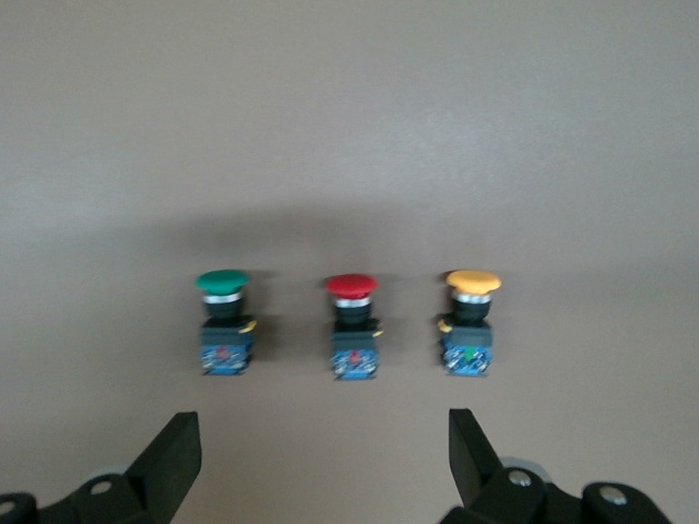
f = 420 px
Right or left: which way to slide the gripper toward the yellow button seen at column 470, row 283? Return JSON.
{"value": "right"}
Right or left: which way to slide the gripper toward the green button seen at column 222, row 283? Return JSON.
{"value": "left"}
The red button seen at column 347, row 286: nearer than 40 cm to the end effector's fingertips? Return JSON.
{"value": true}
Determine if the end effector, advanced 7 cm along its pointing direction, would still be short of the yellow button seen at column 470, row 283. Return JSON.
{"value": true}
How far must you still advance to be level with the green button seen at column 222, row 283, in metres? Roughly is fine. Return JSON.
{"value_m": 0.16}
